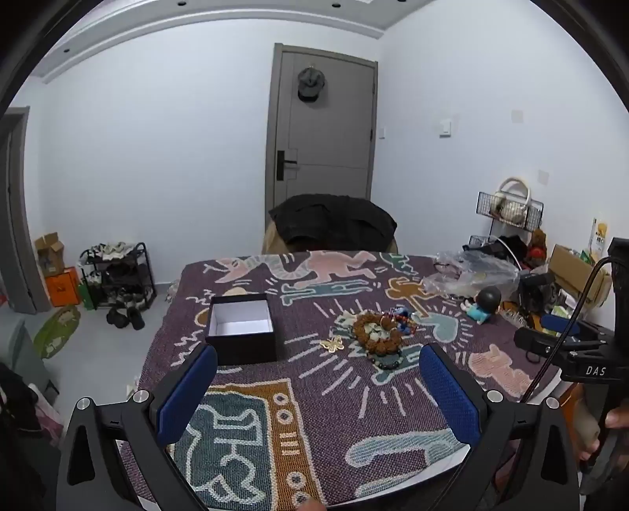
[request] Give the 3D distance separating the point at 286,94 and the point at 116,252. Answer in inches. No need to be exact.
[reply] 69
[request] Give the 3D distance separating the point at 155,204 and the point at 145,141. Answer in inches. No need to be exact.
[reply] 20
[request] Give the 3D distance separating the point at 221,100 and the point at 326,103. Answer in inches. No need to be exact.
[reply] 31
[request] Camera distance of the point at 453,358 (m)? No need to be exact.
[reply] 0.35
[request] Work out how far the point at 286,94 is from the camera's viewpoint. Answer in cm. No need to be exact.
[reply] 143
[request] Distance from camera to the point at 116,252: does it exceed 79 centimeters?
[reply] yes
